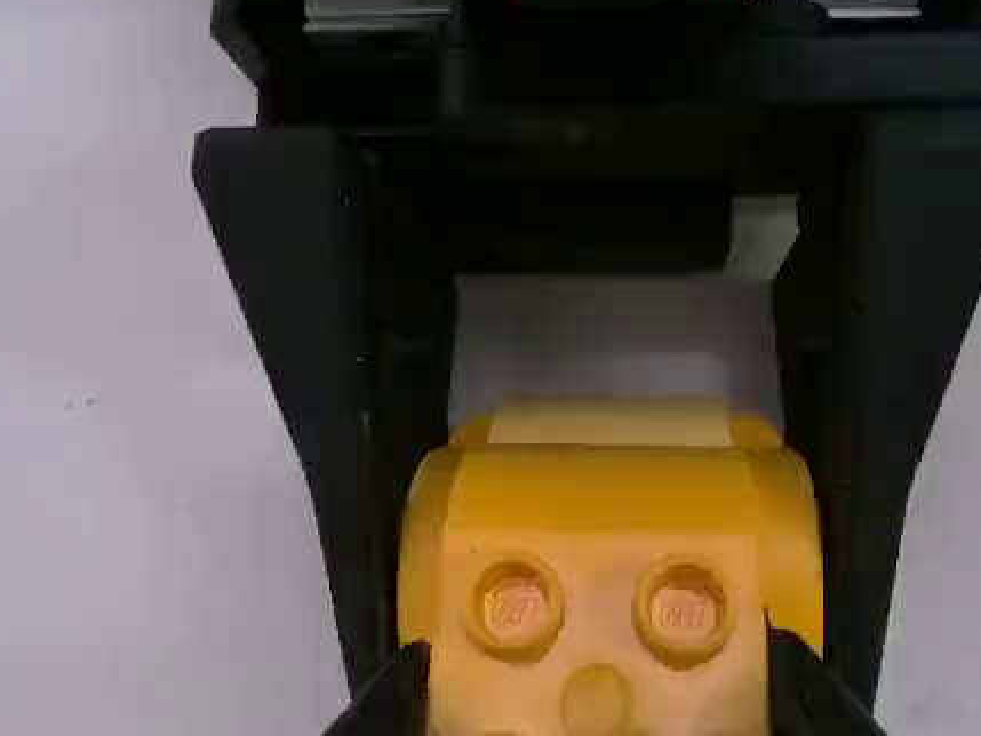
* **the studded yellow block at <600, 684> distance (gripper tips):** 1 cm
